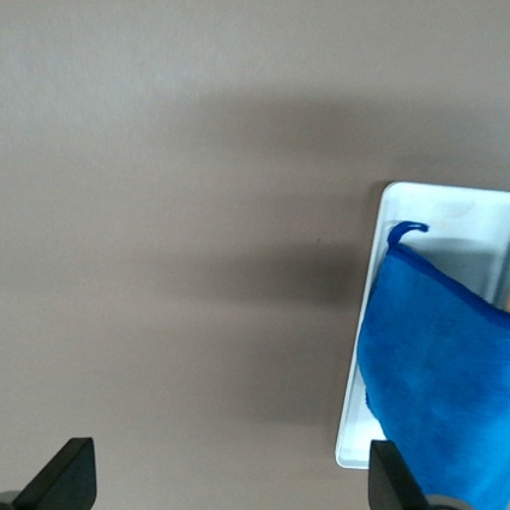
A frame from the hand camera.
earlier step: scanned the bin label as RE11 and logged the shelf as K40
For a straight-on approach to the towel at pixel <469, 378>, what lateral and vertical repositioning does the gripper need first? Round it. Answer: Right: 0.12 m; up: 0.01 m.
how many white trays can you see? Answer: there's one white tray.
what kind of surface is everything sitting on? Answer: a plain beige-grey surface
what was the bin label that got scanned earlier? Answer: RE11
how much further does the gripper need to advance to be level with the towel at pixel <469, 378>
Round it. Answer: Roughly 0.08 m.
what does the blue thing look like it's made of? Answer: soft fabric
